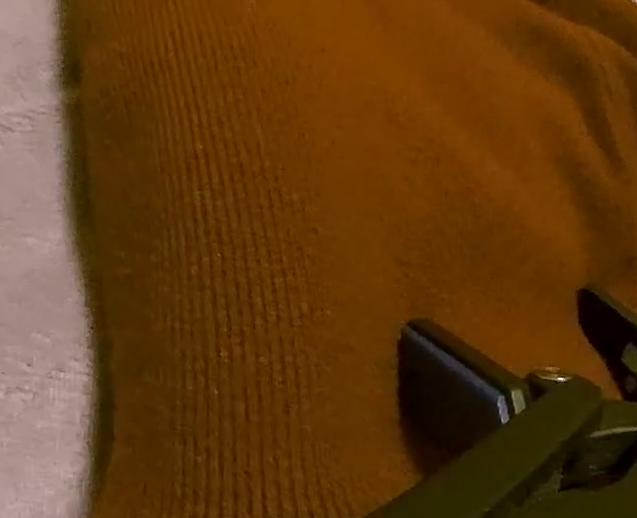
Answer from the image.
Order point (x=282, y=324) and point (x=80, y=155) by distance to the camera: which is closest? point (x=282, y=324)
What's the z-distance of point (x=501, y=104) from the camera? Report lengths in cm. 21.6
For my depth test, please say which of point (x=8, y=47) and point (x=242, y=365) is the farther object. point (x=8, y=47)
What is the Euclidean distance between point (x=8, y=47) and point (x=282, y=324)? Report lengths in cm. 13.7
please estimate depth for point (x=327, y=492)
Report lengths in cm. 11.8
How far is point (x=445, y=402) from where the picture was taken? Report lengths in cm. 12.5
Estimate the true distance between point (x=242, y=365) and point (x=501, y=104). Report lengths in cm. 13.0
